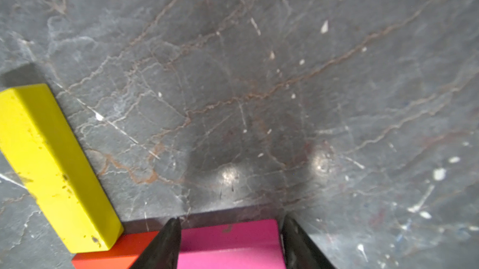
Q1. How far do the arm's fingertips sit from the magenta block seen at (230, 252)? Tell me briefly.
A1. approx 0.011 meters

